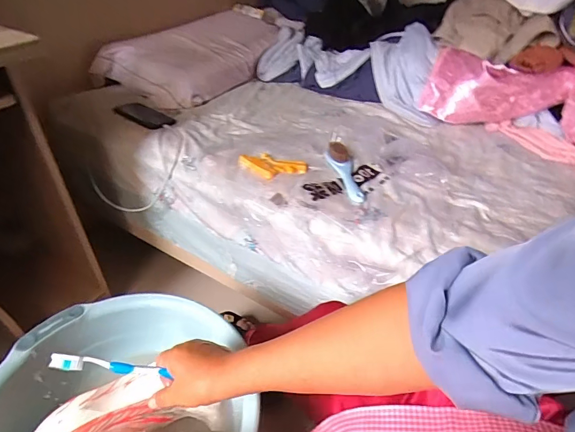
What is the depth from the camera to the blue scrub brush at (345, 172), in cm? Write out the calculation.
Edge pixels: (329, 142), (364, 201)
Actual span across the view: about 14.8 cm
Span in pixels = sqrt((364 - 329)^2 + (201 - 142)^2) = 69 px
Focal length: about 380 px
Depth = focal length * actual span / span in pixels = 380 * 14.8 / 69 = 81.5 cm
